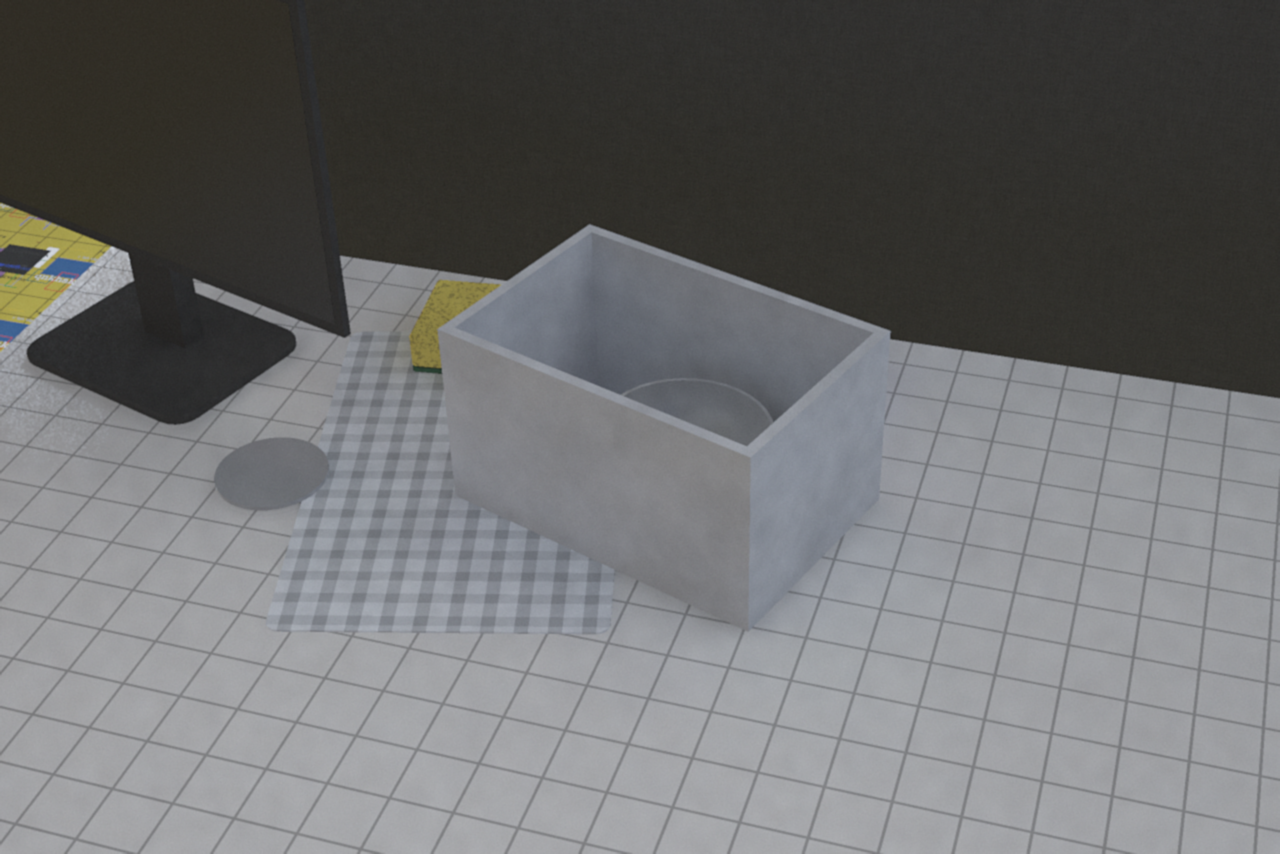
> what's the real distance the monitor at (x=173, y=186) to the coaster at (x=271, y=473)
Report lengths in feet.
About 0.9 feet, straight-line.
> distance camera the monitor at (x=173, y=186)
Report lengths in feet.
I'd estimate 5.3 feet.
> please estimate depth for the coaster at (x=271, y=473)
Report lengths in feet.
That's 5.3 feet.
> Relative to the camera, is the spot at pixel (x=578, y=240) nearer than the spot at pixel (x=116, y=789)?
No
